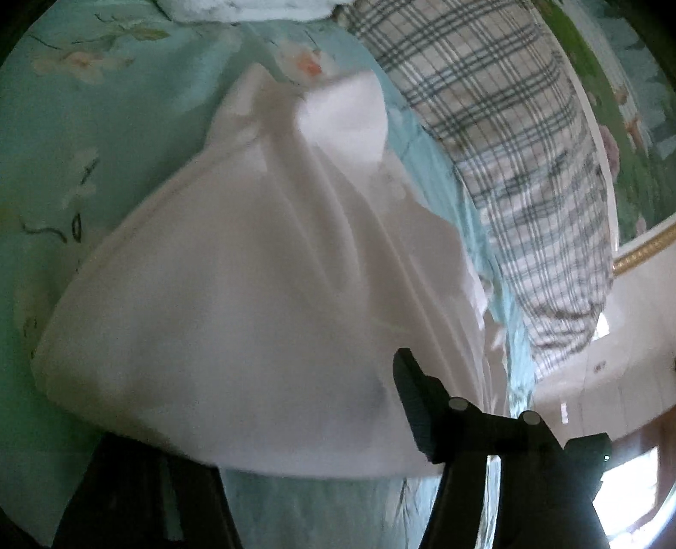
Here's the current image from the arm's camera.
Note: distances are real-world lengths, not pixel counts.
Report the point-to-point distance between pixel column 210, row 74 and pixel column 206, row 103. approximately 33 millimetres
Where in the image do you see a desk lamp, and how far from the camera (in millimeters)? not visible
Checking: how far is pixel column 446, row 406 from my camera right now? approximately 71 millimetres
From where this photo was taken, how far away is the plaid bulk near column 507, row 146? approximately 362 millimetres
